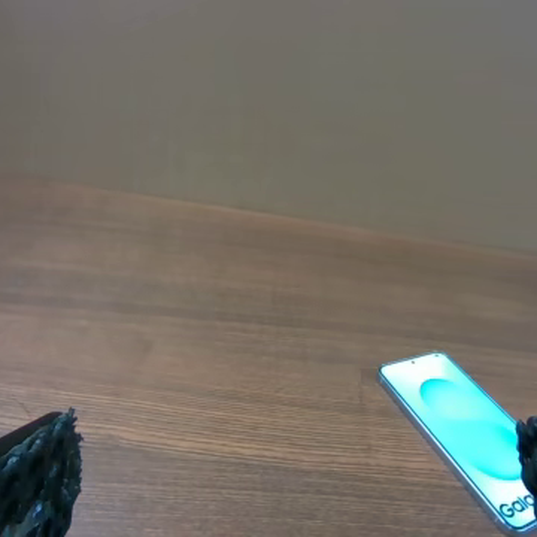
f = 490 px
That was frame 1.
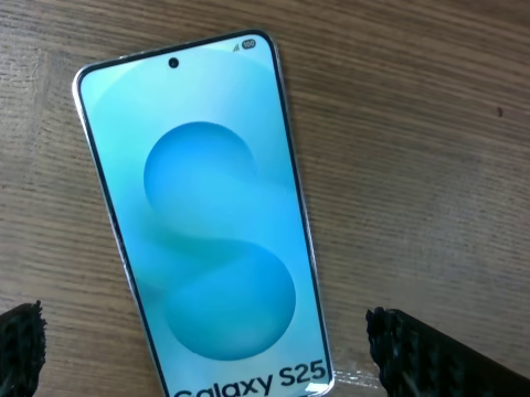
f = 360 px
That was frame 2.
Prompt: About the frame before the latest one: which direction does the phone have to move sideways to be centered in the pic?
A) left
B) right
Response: A

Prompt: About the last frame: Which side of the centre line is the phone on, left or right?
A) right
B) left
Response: B

